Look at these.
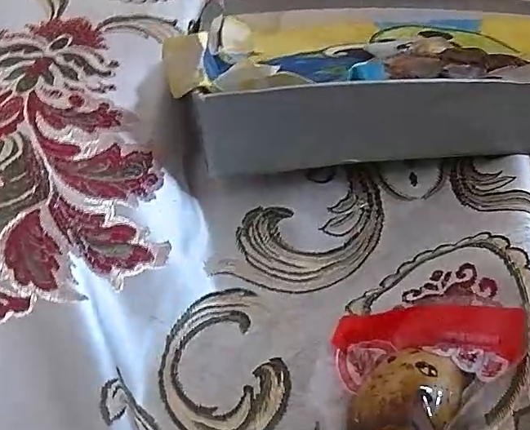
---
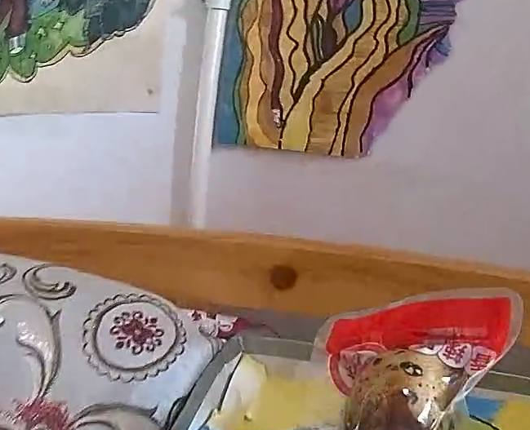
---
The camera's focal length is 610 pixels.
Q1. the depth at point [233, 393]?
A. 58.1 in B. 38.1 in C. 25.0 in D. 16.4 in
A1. D. 16.4 in

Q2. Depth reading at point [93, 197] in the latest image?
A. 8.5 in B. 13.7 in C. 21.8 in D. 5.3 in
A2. C. 21.8 in

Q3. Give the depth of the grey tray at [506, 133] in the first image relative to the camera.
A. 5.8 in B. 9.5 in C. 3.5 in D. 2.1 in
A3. B. 9.5 in

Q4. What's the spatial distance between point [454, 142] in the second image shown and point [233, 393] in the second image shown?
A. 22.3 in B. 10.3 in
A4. B. 10.3 in

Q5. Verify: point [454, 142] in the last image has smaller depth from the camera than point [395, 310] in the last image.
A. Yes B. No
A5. B. No

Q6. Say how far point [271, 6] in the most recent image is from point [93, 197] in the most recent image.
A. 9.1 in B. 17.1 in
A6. A. 9.1 in

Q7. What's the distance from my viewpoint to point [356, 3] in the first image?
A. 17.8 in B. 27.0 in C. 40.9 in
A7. A. 17.8 in

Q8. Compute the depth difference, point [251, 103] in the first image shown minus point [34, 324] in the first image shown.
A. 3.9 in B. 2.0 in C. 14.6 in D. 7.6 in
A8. B. 2.0 in

